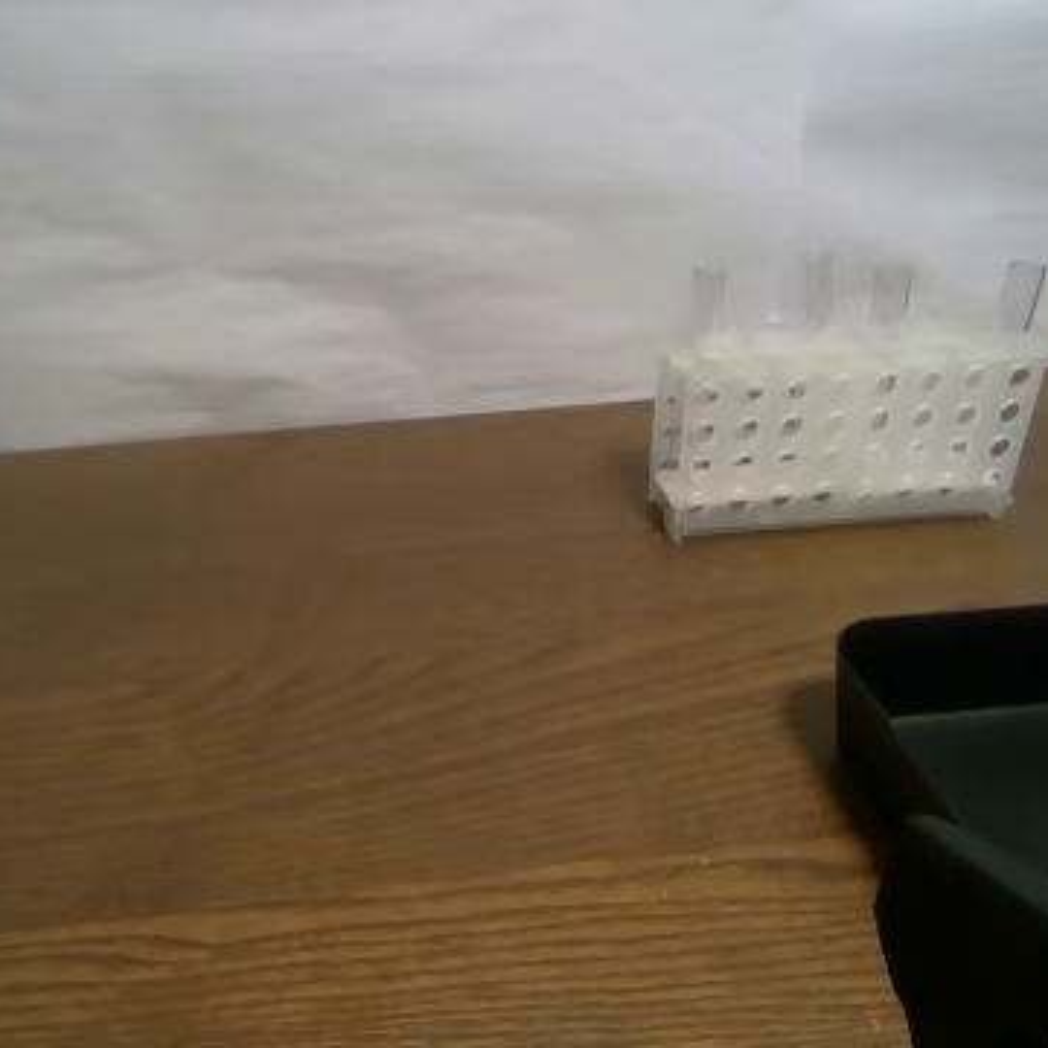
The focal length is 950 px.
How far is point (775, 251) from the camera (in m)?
0.61
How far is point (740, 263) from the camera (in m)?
0.61
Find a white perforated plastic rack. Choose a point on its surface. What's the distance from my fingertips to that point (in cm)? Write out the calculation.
Where the fingertips would meet: pixel (415, 875), depth ~ 9.6 cm
White perforated plastic rack: pixel (831, 423), depth ~ 44.9 cm
Ahead = object depth - fingertip depth = 44.9 - 9.6 = 35.3 cm
Right of the fingertips ~ 19.9 cm
Down from the fingertips ~ -8.5 cm
Straight-line distance = sqrt(ahead**2 + right**2 + down**2) = sqrt(35.3**2 + 19.9**2 + (-8.5)**2) = 41.4 cm
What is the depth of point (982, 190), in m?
0.60
